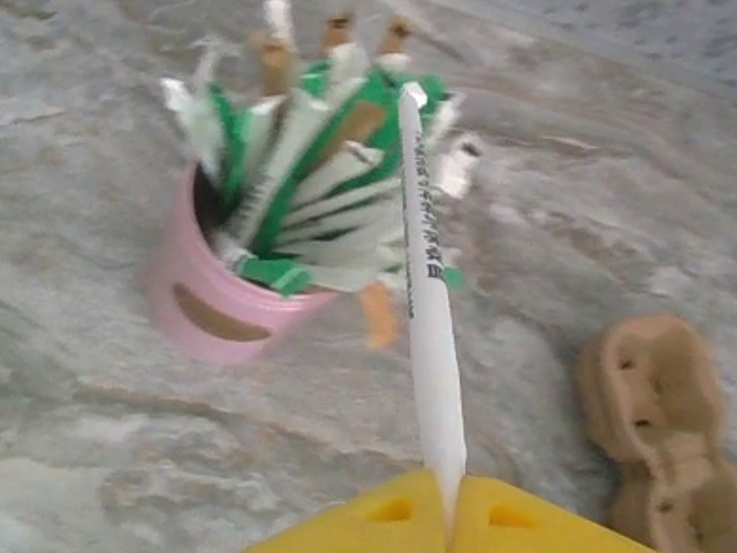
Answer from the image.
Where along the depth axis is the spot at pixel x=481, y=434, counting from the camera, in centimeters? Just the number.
54.8
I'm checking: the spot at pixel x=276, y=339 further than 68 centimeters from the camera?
no
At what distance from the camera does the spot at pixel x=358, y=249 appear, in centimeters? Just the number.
35.8
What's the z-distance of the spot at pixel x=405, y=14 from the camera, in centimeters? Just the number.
64.8
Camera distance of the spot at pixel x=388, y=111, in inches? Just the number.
13.4
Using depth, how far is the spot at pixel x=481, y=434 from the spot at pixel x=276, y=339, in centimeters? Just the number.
18.5
